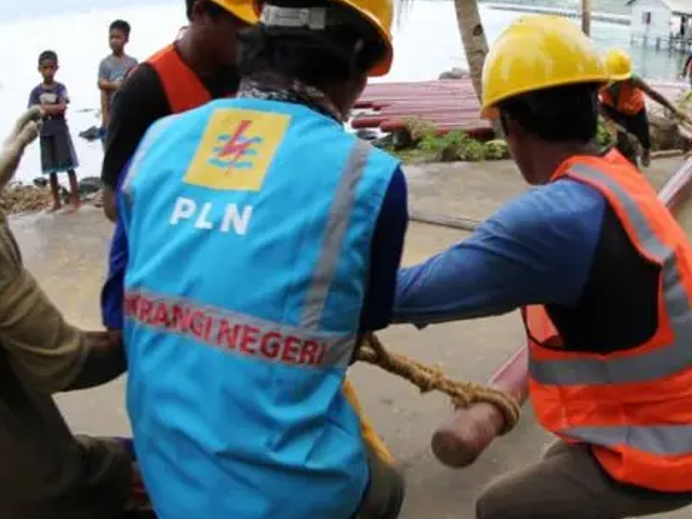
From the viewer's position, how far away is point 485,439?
2296 millimetres

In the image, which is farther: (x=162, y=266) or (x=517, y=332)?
(x=517, y=332)

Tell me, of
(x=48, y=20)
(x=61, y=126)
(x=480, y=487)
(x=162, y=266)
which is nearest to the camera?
(x=162, y=266)

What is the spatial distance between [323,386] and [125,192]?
0.55 meters

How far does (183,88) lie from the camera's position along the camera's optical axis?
9.87ft

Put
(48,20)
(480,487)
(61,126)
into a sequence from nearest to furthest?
(480,487), (61,126), (48,20)

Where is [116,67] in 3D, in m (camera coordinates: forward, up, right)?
(8.45, 1.79, -2.14)

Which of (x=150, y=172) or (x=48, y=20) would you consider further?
(x=48, y=20)

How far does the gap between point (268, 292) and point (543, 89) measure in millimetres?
954

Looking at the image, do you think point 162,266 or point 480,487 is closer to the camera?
point 162,266

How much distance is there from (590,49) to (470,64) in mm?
9027

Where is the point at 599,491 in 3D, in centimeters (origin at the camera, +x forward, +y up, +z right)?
(215, -55, 60)

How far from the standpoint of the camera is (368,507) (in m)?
1.95

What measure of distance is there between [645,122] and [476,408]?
6943 mm

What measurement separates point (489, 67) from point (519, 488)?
3.42ft

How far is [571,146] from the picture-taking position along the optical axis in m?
2.16

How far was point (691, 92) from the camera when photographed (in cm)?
1411

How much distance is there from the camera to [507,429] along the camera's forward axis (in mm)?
2452

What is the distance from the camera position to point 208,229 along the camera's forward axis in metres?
1.59

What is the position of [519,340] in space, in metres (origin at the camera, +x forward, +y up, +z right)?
(5.27, -0.47, 1.01)

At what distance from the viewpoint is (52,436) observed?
6.64 ft

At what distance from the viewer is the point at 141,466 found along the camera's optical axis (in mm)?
1829

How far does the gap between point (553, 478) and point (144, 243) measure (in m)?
1.17
